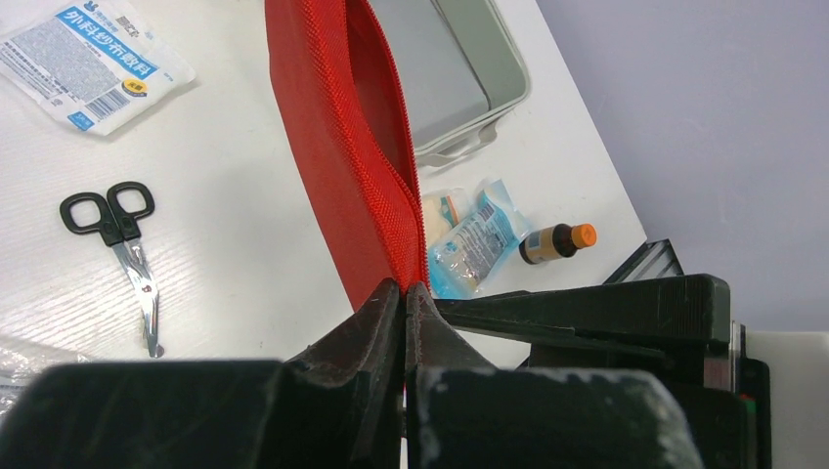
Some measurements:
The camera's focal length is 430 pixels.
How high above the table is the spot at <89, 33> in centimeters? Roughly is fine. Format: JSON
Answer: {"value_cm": 2}
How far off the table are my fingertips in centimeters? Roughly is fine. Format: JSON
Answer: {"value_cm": 28}
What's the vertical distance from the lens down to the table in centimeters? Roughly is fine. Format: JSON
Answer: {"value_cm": 41}
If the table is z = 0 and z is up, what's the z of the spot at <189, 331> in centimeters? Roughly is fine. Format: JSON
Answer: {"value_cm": 0}
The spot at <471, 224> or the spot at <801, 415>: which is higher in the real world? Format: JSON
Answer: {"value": "spot at <801, 415>"}
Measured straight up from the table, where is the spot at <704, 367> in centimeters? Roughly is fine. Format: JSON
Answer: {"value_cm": 34}
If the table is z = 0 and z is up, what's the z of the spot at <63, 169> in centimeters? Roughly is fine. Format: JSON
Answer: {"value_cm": 0}
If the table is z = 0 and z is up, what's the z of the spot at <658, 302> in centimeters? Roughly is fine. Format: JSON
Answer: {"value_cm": 33}
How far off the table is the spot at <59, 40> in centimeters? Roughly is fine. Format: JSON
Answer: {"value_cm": 2}
